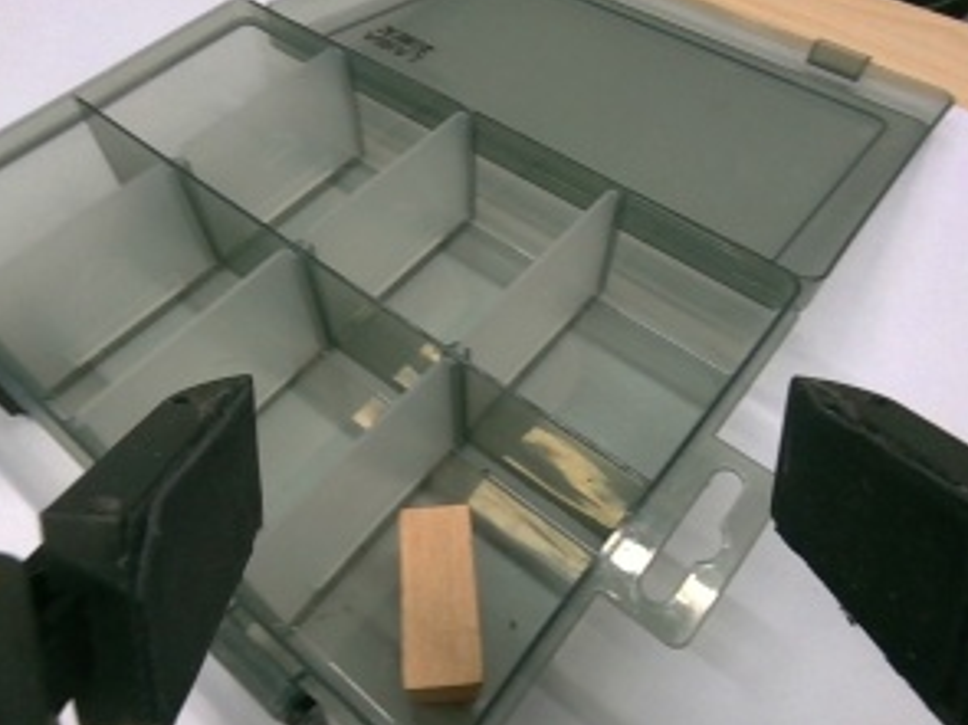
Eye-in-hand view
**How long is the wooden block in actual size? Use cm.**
3.7 cm

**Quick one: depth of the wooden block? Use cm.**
13.1 cm

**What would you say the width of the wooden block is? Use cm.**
1.5 cm

